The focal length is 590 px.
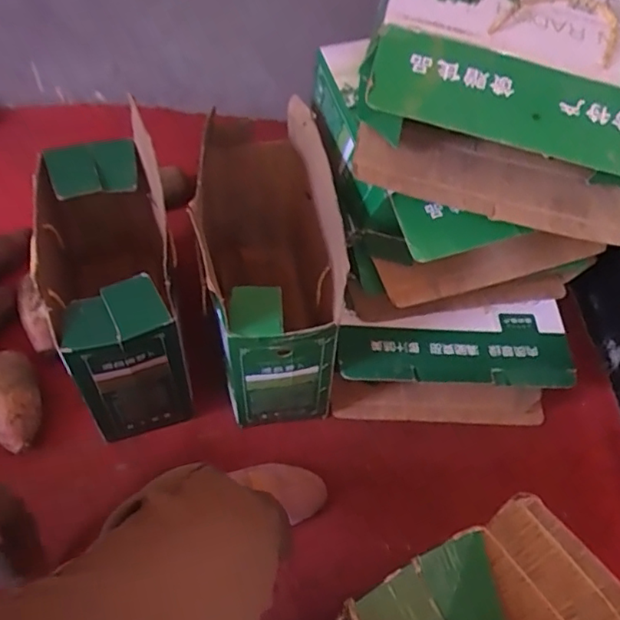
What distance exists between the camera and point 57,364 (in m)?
0.865

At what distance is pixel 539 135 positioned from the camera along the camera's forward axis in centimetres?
59.2

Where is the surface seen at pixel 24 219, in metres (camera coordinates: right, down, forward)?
(-0.526, -0.167, 1.074)

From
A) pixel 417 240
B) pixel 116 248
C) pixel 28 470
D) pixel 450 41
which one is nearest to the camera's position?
pixel 450 41

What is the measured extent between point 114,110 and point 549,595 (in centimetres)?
100.6

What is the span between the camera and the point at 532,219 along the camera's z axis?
0.703 m

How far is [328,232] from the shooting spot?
780 mm

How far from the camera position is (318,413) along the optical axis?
89.8cm

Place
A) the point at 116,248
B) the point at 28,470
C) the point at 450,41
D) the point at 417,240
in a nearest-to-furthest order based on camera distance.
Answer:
the point at 450,41 < the point at 417,240 < the point at 28,470 < the point at 116,248

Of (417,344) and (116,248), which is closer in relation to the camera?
(417,344)

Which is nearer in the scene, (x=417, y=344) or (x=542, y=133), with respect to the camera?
(x=542, y=133)

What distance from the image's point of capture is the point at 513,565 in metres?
0.464

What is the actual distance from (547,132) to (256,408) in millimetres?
515

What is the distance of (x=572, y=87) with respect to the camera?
0.581 meters

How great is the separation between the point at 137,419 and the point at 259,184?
410 mm

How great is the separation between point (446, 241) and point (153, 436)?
498 millimetres

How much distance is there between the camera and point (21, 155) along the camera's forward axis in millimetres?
1017

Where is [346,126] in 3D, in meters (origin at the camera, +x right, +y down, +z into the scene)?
(0.046, -0.232, 0.739)

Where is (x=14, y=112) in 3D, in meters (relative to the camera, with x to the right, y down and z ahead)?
(-0.498, -0.333, 0.980)

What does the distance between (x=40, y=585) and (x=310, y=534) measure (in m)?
0.496

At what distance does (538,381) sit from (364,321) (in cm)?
26.1

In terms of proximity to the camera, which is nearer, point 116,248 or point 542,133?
point 542,133

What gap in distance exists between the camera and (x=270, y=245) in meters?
1.052
